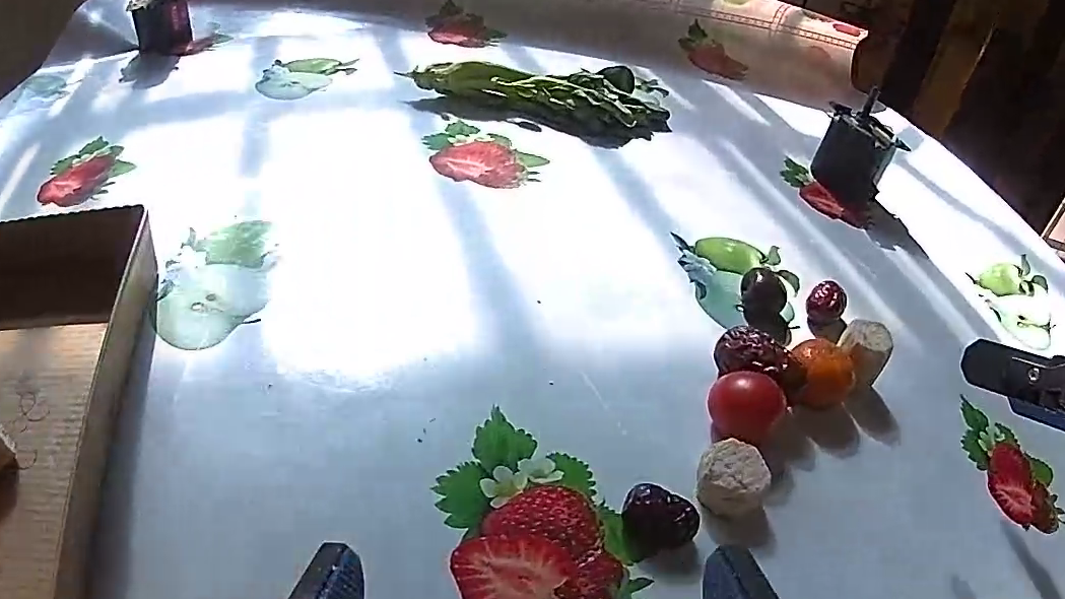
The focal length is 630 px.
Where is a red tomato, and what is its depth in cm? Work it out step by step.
Pixel: (742, 402)
Opposite edges: (714, 381), (772, 426)
Span in the image = √((772 − 714)² + (426 − 381)²) = 73 px
Physical span ≈ 3.0 cm
Distance = focal length × physical span / span in the image = 630 × 3.0 / 73 = 25.9 cm
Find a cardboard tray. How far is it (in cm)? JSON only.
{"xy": [20, 320], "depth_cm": 22.3}
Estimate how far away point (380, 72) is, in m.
0.446
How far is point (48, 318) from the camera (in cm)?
22.8
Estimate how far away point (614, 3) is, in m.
0.556
